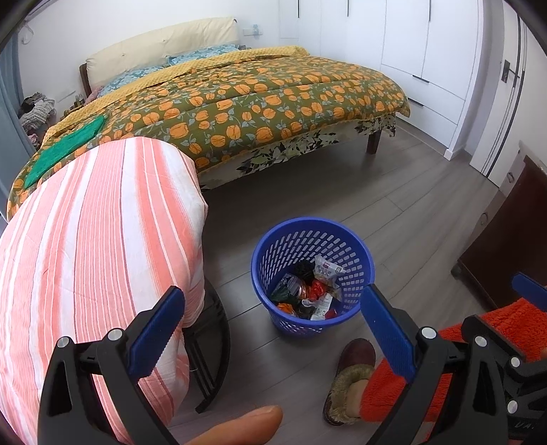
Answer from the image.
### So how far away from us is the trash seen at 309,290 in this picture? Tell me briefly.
The trash seen at 309,290 sits about 57.1cm away.

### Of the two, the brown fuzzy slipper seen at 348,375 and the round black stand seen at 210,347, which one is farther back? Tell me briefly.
I'd go with the round black stand.

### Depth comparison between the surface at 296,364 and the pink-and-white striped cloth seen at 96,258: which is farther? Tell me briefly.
The surface at 296,364, by depth.

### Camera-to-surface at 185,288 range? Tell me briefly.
About 18.0cm.

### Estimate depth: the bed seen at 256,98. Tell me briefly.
59.3cm from the camera.

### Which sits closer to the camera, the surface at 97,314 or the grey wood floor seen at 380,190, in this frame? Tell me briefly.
Closer: the surface at 97,314

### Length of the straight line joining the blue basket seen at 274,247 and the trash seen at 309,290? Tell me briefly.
Just about 16.7cm.

